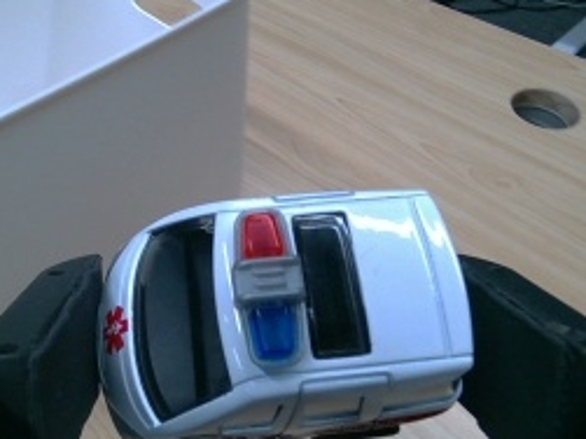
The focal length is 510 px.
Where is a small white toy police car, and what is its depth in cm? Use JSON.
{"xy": [285, 314], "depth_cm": 7.4}
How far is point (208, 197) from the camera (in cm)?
28.5
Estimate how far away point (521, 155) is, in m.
0.356
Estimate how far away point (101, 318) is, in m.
0.089
